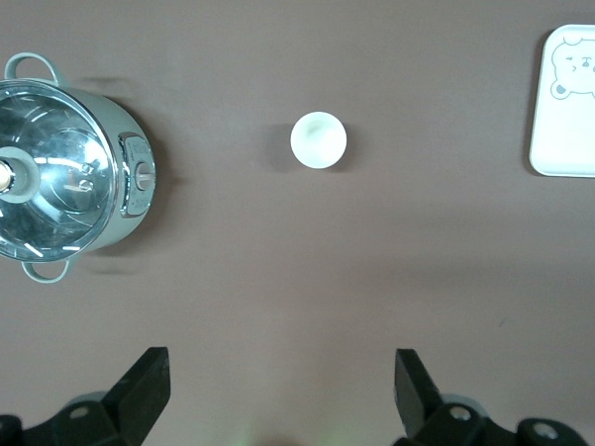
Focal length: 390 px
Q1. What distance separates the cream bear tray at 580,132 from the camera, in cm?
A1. Around 57.9 centimetres

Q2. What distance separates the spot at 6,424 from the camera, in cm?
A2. Around 10.0 centimetres

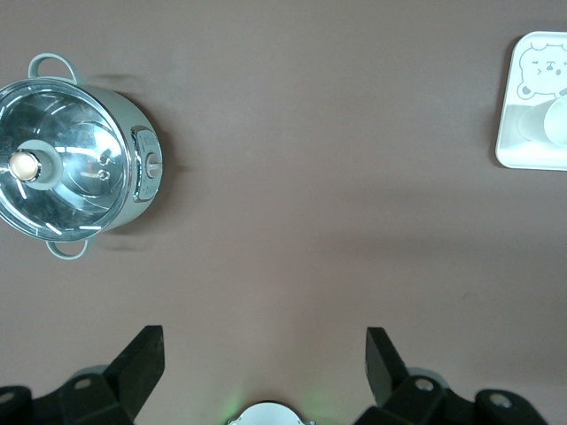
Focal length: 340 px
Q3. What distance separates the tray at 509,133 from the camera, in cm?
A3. Around 59.4 centimetres

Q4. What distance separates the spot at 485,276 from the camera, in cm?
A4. Around 65.5 centimetres

